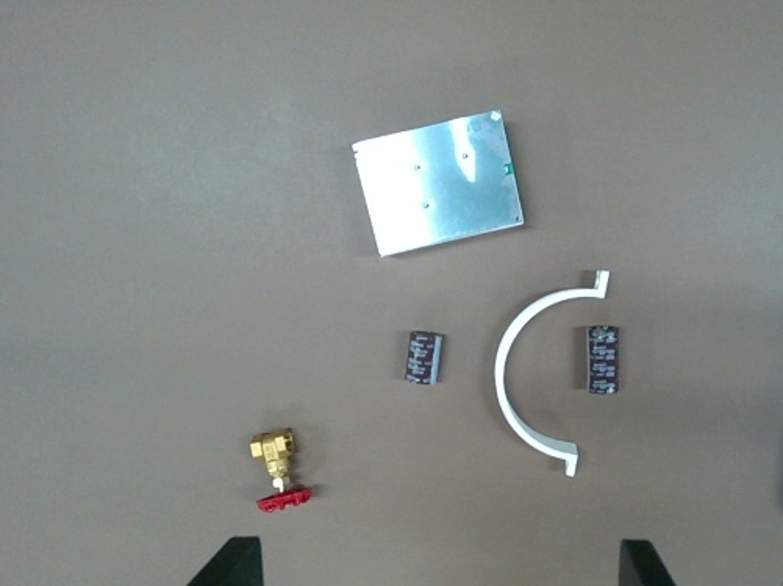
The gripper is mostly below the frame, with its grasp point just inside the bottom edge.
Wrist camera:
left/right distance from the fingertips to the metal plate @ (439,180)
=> Left by 24mm.
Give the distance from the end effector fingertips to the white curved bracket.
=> 433mm.
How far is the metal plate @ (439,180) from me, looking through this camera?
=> 521mm.
